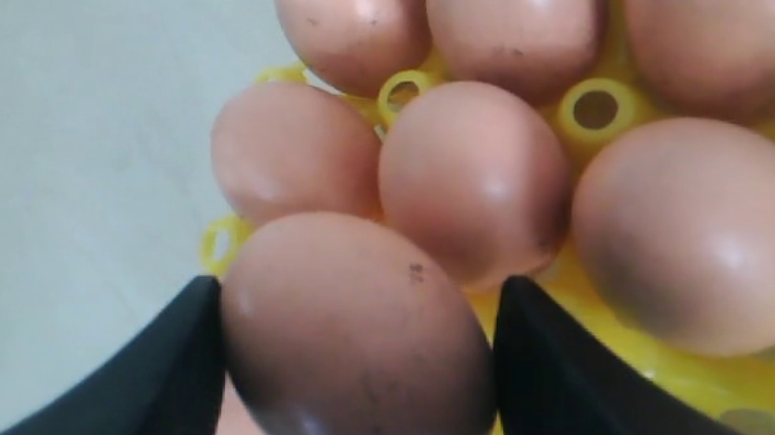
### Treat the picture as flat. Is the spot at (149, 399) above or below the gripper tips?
below

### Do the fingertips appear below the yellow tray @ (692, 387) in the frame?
no

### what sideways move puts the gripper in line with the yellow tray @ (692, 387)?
0.066 metres to the right

